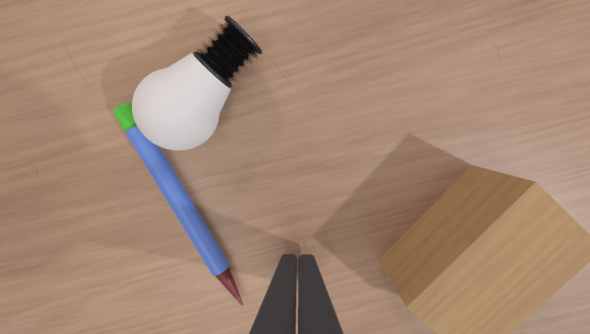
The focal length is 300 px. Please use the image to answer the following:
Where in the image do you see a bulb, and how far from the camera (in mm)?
(192,90), 93 mm

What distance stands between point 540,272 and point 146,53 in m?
0.159

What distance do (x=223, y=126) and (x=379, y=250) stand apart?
8.5 centimetres

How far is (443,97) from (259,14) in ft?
0.259

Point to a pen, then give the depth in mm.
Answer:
(178, 200), 117 mm

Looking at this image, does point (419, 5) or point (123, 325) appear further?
point (123, 325)

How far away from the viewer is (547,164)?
12.3 cm

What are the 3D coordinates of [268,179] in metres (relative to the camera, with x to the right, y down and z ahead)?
(-0.011, 0.005, 0.123)

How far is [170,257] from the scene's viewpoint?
0.422ft

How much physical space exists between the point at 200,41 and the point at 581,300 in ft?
0.653

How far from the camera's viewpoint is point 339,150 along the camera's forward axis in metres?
0.122

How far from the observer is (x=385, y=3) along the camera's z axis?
0.369 ft

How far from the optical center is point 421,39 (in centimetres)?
11.5

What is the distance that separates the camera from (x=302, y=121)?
12.0cm

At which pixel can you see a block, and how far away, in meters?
(485, 255), 0.094 meters

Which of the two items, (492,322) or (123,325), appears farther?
(123,325)

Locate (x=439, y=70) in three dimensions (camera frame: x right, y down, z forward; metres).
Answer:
(0.057, -0.038, 0.117)

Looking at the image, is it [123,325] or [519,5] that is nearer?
[519,5]

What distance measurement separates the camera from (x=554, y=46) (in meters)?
0.115

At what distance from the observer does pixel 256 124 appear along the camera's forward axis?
12.0 centimetres
